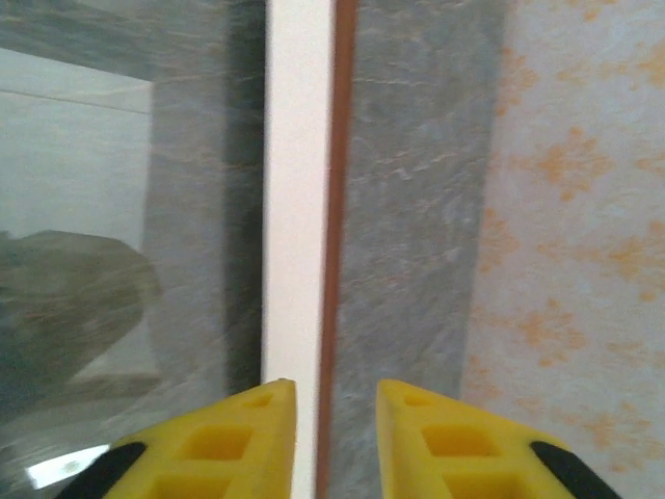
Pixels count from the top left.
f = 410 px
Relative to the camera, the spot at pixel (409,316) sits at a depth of 23 centimetres.
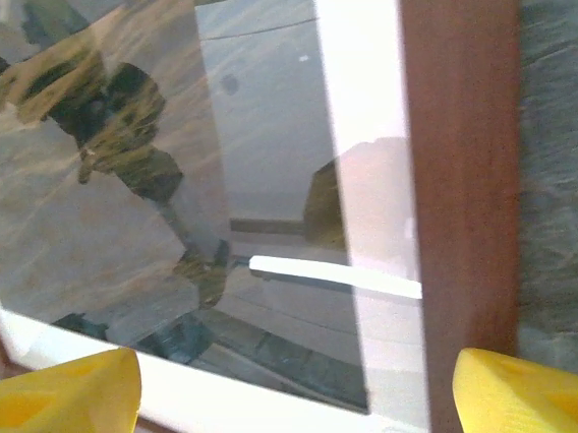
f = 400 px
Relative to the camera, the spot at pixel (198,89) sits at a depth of 13 centimetres.
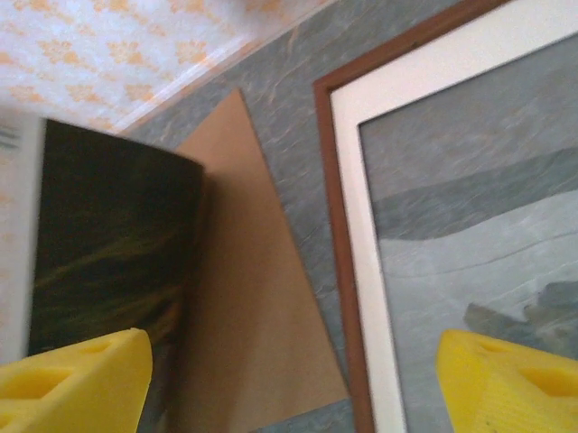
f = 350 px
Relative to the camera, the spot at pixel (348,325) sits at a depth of 31 centimetres.
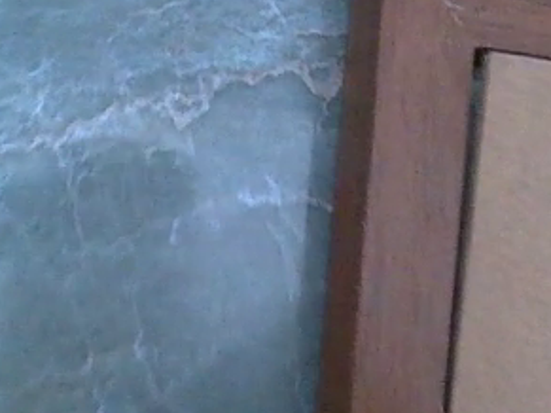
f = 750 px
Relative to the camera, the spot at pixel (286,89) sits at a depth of 12 centimetres.
